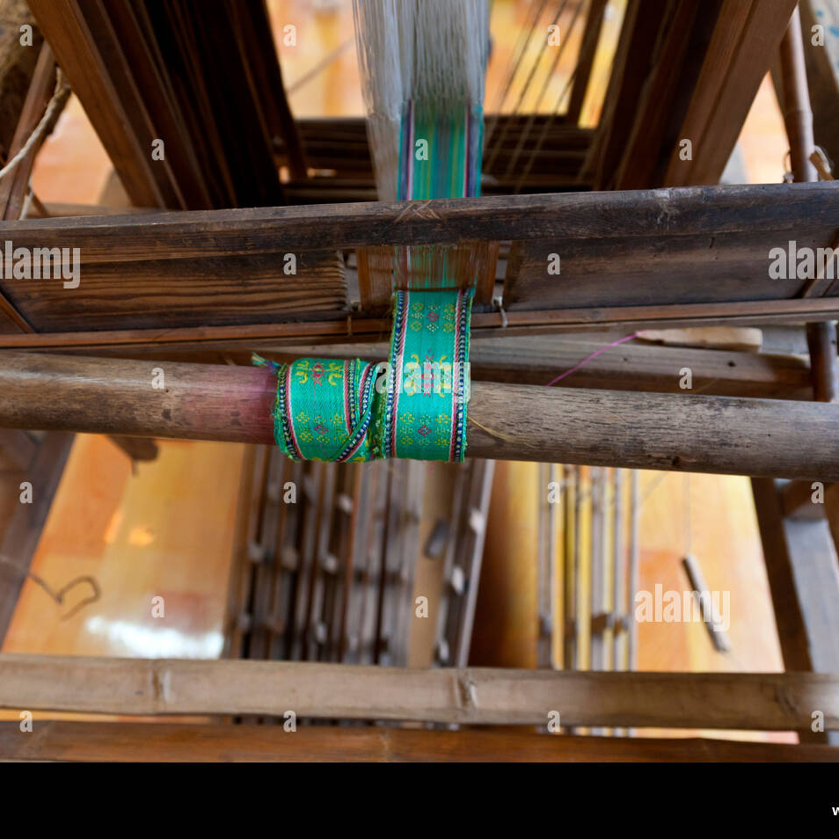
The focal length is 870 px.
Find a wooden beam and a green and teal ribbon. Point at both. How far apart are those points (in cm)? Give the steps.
Wooden beam: pixel (481, 326), depth ≈ 62.6 cm
Green and teal ribbon: pixel (419, 333), depth ≈ 58.4 cm
Difference across the image ≈ 4.6 cm
Depth difference = 62.6 − 58.4 = 4.2 cm
Straight-line distance = √(difference across the image² + depth difference²) = √(4.6² + 4.2²) = 6.2 cm
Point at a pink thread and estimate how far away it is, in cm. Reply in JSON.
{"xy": [593, 356], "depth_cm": 67.0}
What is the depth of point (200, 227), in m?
0.55
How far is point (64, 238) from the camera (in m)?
0.55
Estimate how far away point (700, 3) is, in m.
0.66
